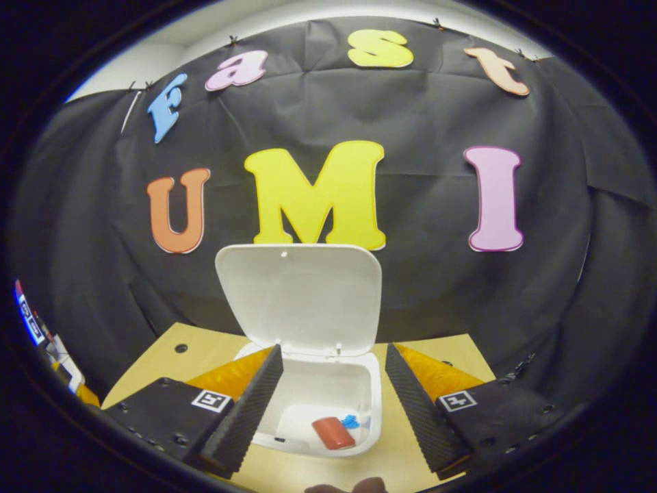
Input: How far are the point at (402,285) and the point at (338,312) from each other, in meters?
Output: around 0.340 meters
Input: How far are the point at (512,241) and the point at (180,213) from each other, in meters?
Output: around 0.933 meters
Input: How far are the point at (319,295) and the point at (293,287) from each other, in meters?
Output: around 0.028 meters
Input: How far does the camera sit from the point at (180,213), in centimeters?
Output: around 57.0 centimeters
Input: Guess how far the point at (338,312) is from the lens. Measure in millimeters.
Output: around 228 millimeters
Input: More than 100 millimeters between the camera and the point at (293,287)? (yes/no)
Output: yes
